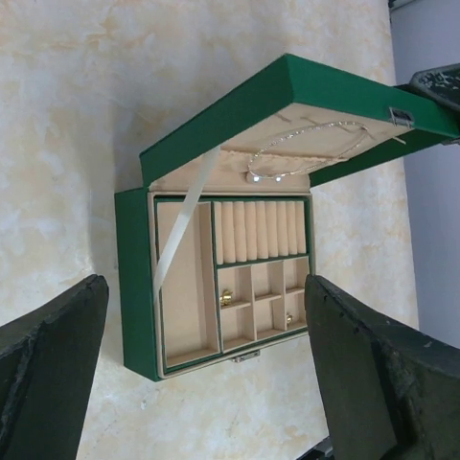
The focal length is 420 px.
Prompt: Relative to the gripper, is the box located at (311, 124) on the left?
Response: no

Prompt: Measure the gap from the fingertips to the lid located at (359, 117). (in cm)
Response: 19.2cm

Prompt: If the end effector travels 20cm straight along where it's pointed, does it stop short of the box located at (311, 124)?
Response: no

